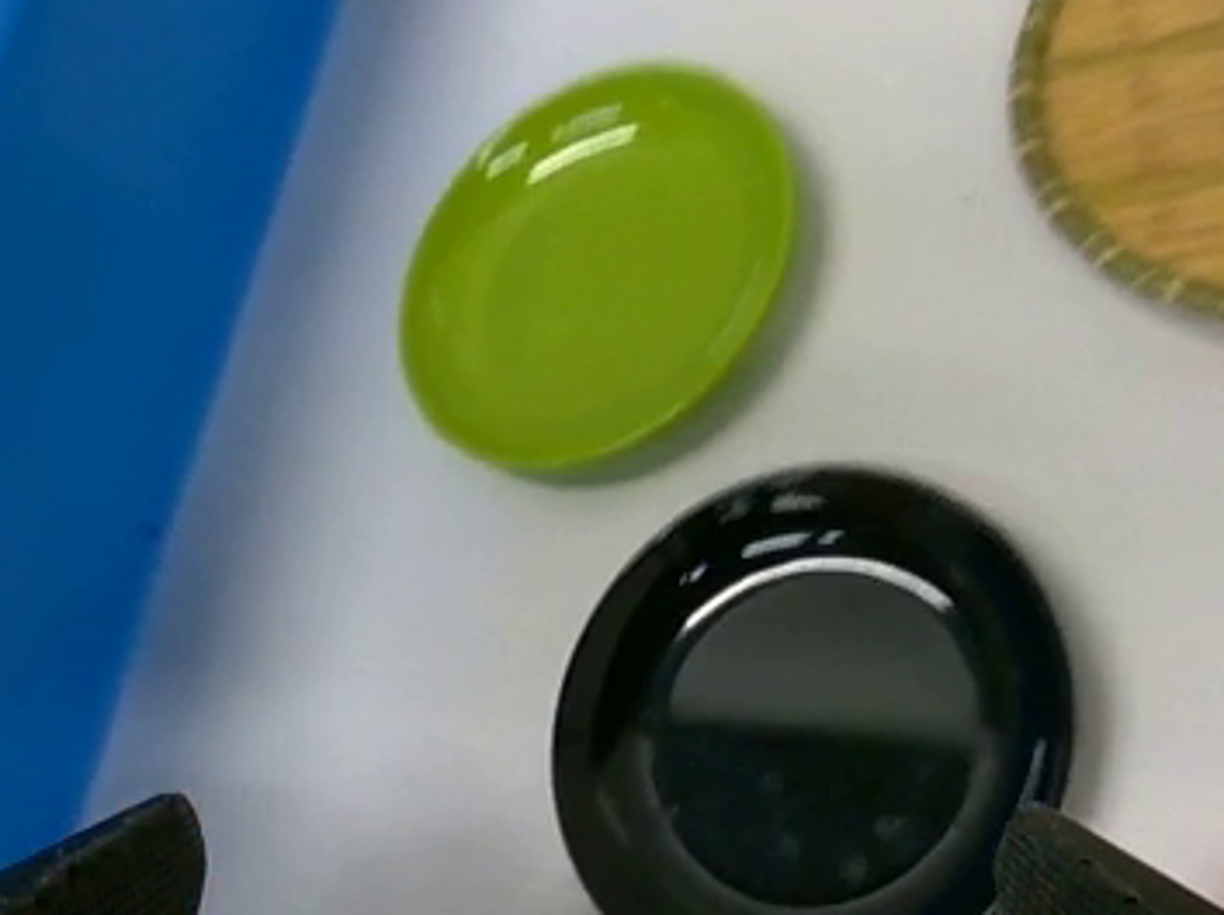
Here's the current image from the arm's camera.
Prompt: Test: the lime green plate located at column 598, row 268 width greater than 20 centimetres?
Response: No.

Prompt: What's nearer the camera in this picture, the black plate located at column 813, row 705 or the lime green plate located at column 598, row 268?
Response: The black plate.

